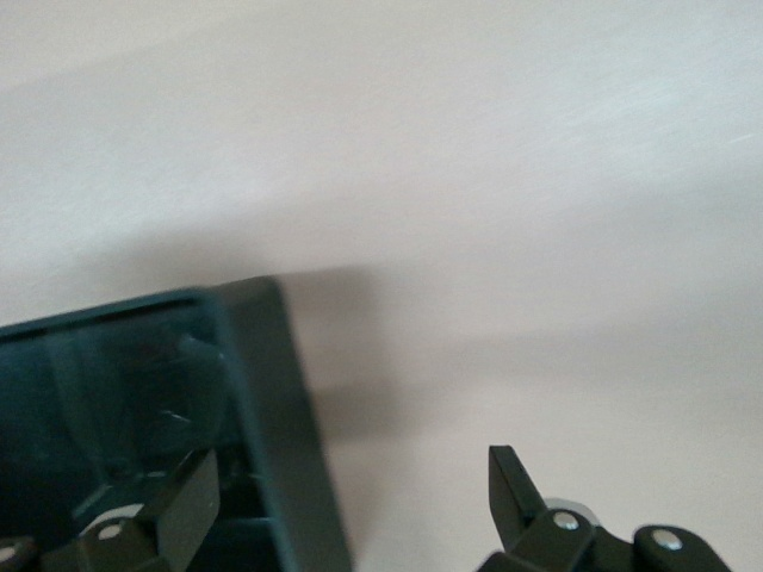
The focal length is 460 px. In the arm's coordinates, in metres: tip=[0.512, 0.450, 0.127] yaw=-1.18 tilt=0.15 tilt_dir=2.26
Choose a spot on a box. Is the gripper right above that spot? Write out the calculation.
Box: at (268, 381)
Spot straight below the gripper: (394, 352)
Offset right in the image ≈ -0.055 m
Offset up in the image ≈ 0.002 m
Image right, in the arm's axes = (cos(yaw), sin(yaw)) = (cos(-1.18), sin(-1.18)) = (0.381, -0.925)
Image up, in the arm's axes = (-sin(yaw), cos(yaw)) = (0.925, 0.381)
Move = offset right × image right + offset up × image up = -0.055 × (0.381, -0.925) + 0.002 × (0.925, 0.381) = (-0.019, 0.052) m
Goal = tip + move = (0.512, 0.450) + (-0.019, 0.052) = (0.493, 0.502) m
Length of the move = √((-0.019)² + 0.052²) = 0.055 m
Lined up (within 0.02 m)? 0.055 ≥ 0.02, so no
